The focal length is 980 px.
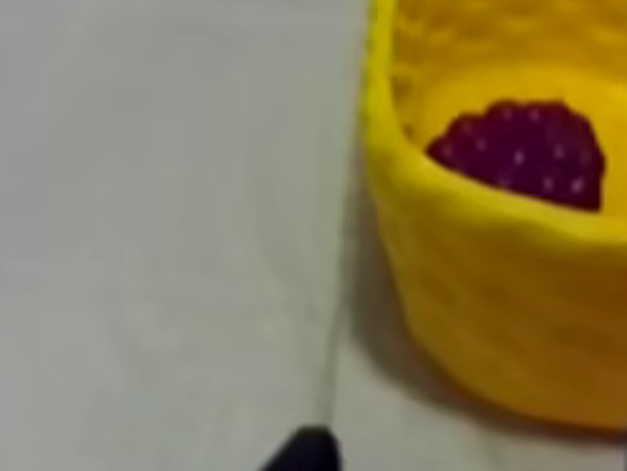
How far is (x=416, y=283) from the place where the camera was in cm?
29.4

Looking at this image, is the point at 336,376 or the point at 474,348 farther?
the point at 336,376

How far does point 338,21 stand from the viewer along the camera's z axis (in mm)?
464

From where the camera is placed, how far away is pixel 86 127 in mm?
405

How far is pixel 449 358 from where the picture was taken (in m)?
0.31

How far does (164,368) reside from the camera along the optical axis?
0.33 metres

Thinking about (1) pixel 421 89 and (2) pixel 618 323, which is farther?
(1) pixel 421 89

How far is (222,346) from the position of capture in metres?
0.33

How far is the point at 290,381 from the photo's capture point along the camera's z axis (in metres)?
0.33

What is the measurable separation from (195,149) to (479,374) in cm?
15.8

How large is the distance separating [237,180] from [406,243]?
4.92 inches

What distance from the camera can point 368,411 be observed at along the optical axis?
318 millimetres

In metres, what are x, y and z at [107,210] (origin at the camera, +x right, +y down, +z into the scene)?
(-0.081, -0.010, 0.375)

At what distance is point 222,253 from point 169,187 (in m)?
0.04

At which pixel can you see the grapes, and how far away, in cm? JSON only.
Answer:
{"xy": [522, 152], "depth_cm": 34.3}

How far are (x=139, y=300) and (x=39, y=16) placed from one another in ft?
0.61

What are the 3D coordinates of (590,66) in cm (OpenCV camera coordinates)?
(12.7, -7.9, 43.7)

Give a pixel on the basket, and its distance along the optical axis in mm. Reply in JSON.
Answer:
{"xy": [610, 321], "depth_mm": 260}

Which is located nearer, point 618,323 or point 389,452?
point 618,323
